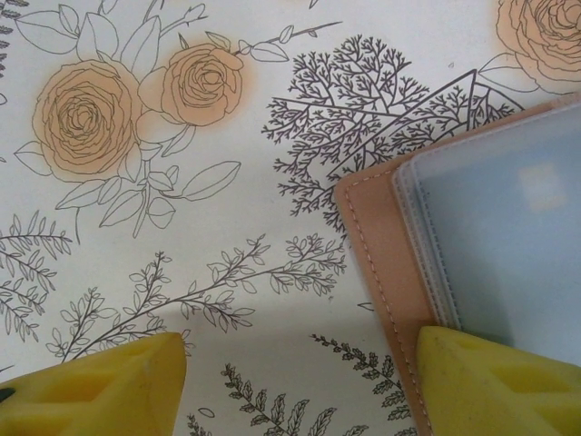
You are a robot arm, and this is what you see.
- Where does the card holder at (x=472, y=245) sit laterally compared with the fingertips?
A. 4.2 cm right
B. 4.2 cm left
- A. 4.2 cm right
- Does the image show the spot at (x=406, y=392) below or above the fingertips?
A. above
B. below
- B. below
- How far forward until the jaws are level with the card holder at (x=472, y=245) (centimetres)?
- 0.6 cm.
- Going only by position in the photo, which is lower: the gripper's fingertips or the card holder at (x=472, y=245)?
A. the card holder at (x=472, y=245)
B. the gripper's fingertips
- B. the gripper's fingertips
